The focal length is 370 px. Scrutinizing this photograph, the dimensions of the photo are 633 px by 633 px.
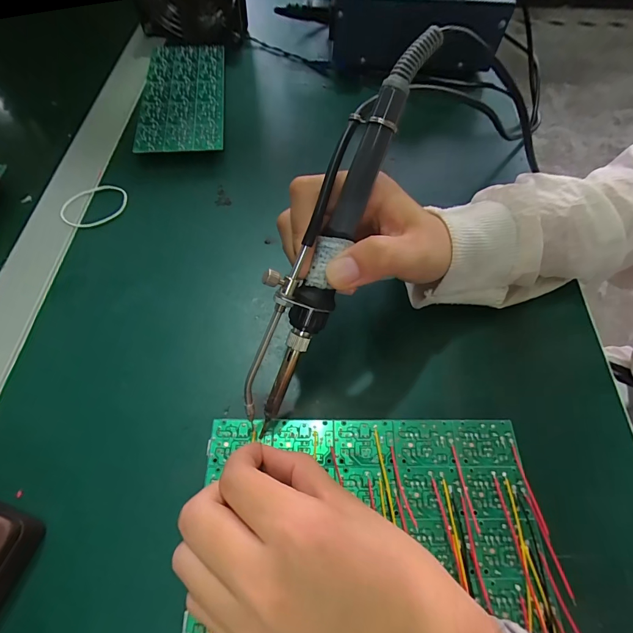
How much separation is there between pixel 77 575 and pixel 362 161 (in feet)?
0.817

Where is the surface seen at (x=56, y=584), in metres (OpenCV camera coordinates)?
(-0.127, 0.131, 0.180)

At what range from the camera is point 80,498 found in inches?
7.97

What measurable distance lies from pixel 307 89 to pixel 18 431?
0.391 m

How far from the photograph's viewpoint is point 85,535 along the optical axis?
0.635ft

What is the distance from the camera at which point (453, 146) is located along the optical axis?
0.374 m

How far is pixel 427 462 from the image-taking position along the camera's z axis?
0.206 metres

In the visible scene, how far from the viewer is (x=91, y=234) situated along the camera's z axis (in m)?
0.292

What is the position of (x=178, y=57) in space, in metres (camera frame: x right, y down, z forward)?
(-0.146, -0.274, 0.387)

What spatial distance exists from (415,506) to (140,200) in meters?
0.303

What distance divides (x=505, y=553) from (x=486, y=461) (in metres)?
0.044

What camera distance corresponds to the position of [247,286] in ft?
0.893

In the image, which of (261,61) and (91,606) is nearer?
(91,606)

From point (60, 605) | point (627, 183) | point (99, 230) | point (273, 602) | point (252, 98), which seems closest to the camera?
point (273, 602)

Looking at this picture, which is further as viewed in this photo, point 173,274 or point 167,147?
point 167,147

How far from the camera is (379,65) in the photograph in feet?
1.205

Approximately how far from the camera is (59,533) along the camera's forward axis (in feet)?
0.632

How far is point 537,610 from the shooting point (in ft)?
0.572

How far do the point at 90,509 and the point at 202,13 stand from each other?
1.612 ft

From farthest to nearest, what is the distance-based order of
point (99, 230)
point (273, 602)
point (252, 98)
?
point (252, 98) → point (99, 230) → point (273, 602)

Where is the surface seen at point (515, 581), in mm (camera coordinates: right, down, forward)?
(98, 130, 180)

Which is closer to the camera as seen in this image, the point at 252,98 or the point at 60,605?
the point at 60,605

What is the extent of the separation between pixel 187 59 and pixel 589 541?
52.0 centimetres
